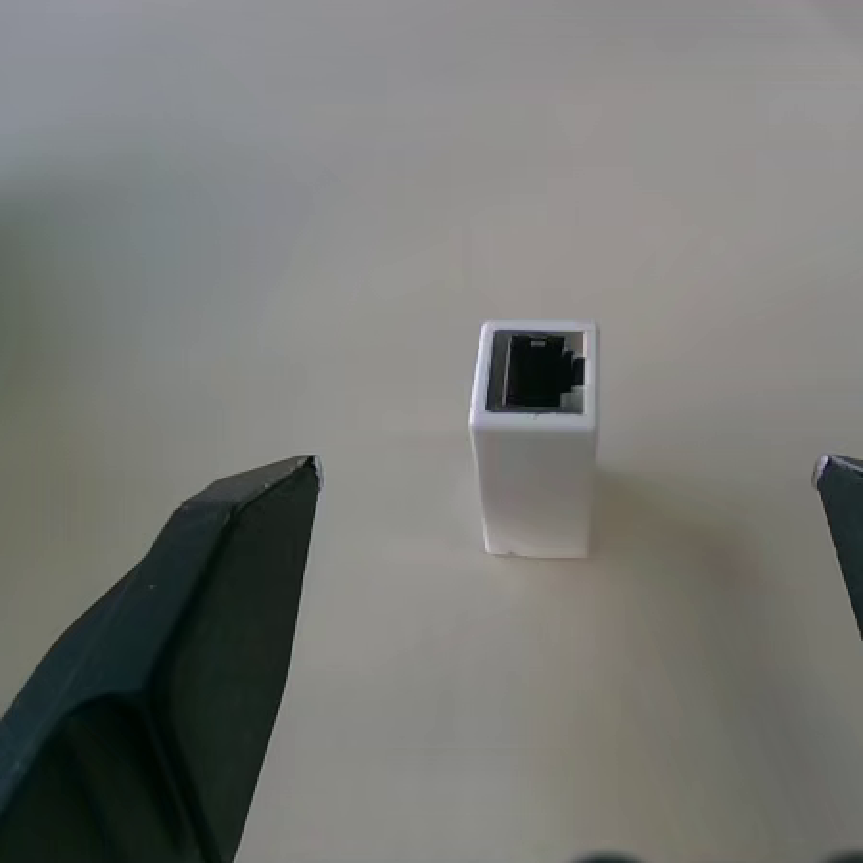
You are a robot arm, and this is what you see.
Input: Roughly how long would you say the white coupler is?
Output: 4.1 cm
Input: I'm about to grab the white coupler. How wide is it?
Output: 1.9 cm
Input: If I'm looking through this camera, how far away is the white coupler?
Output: 11.5 cm
